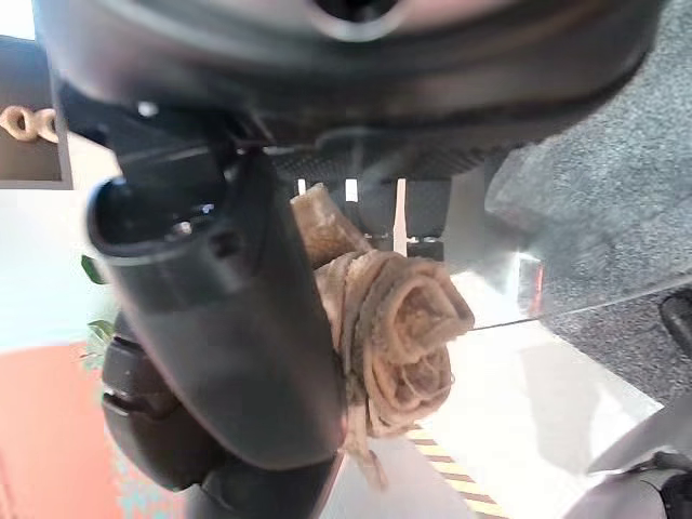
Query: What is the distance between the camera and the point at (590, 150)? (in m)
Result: About 0.544m from the camera.
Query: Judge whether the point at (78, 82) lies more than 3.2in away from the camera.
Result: nope
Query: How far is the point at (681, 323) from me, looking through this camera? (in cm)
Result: Estimated at 48.3cm.
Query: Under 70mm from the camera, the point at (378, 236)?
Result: nope
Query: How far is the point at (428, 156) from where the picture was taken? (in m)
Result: Roughly 0.066m from the viewpoint.
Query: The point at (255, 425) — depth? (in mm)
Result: It's 84mm away.
